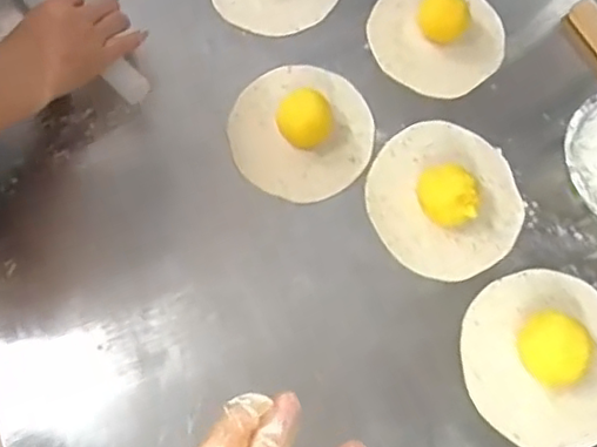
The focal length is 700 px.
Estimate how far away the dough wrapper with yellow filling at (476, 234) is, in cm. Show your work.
Edge pixels: (444, 120), (444, 282)
Actual size ≈ 14.2 cm
Size in the image = 282 - 120 = 162 px
Depth = focal length · actual size / size in the image = 700 · 14.2 / 162 = 61.4 cm
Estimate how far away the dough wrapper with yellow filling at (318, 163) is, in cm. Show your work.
Edge pixels: (226, 133), (375, 133)
Actual size ≈ 13.6 cm
Size in the image = 375 - 226 = 149 px
Depth = focal length · actual size / size in the image = 700 · 13.6 / 149 = 63.9 cm
